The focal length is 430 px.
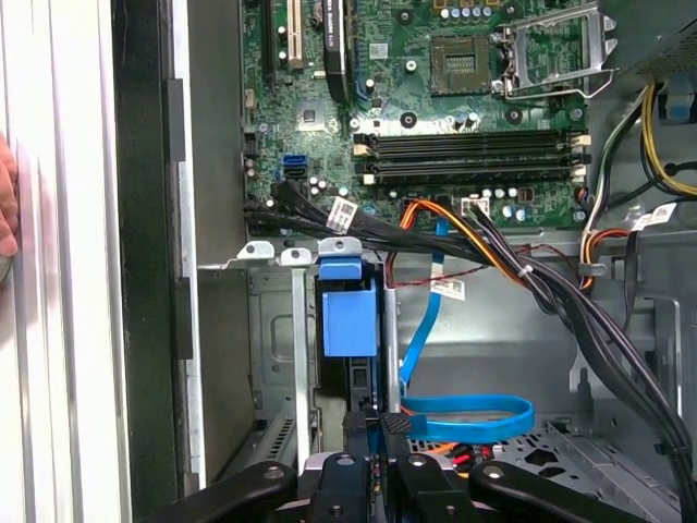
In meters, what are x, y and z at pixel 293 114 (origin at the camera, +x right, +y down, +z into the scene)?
(-0.038, -0.110, 0.313)

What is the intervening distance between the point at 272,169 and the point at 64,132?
0.180 metres

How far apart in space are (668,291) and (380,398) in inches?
6.60

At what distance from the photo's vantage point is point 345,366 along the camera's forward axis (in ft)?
0.583

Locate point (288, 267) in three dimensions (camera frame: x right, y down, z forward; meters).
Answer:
(-0.023, 0.000, 0.175)

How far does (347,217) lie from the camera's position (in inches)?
9.55

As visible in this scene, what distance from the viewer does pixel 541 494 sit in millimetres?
97

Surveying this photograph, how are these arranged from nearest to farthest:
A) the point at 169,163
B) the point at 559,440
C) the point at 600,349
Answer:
1. the point at 169,163
2. the point at 600,349
3. the point at 559,440

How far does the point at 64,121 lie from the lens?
34.4 centimetres

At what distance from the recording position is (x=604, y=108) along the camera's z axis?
0.311 meters

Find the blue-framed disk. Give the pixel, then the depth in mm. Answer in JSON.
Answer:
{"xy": [351, 317], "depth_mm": 173}

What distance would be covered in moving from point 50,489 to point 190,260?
31.3cm

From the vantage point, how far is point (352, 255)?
172 mm

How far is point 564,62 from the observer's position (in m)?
0.301

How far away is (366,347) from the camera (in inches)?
6.82

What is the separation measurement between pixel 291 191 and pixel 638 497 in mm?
245

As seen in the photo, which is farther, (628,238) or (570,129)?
(570,129)

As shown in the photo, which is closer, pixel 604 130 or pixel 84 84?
pixel 604 130
